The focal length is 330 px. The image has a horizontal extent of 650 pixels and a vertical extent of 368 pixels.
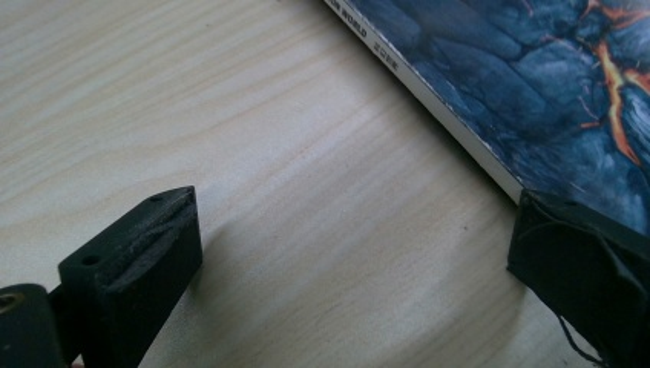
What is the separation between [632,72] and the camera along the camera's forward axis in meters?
0.101

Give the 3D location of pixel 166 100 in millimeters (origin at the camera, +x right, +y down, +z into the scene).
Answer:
(-58, -31, 121)

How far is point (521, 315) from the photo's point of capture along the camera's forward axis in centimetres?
9.1

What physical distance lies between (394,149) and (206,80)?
0.244 ft

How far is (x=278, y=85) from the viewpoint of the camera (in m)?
0.123

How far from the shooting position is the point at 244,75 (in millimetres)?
125

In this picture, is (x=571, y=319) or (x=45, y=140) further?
(x=45, y=140)

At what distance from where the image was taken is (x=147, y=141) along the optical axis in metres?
0.114

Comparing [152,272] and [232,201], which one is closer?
[152,272]

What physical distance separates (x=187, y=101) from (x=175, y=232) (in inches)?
2.53

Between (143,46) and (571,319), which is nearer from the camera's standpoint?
(571,319)

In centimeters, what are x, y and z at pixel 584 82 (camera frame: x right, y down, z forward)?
(7.8, -3.1, 9.9)

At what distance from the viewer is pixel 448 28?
10.5 centimetres

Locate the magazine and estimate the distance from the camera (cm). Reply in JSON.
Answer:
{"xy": [537, 75], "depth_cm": 9.9}

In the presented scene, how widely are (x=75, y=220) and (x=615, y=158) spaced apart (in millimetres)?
160

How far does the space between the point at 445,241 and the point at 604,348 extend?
0.043 m

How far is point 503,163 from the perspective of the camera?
8.9cm

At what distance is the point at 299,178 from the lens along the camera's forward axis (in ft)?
0.355
